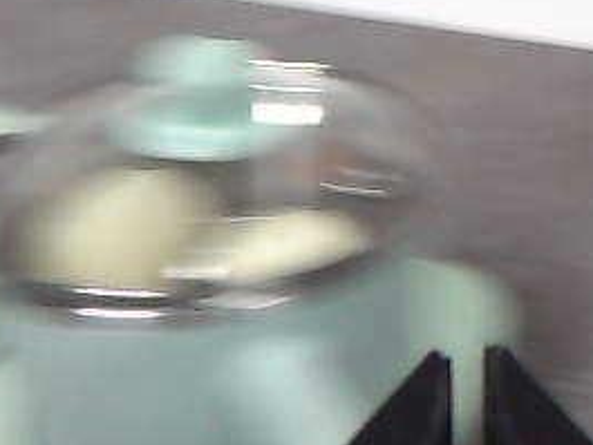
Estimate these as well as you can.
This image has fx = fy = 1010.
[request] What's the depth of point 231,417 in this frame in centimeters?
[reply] The depth is 32.0 centimetres.
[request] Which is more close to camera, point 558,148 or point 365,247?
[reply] Should be point 365,247.
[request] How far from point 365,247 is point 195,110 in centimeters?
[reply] Roughly 7.3 centimetres in a straight line.
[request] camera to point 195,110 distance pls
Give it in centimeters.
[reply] 33.8 centimetres from the camera.
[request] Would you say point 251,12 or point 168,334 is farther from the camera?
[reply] Point 251,12, I'd say.
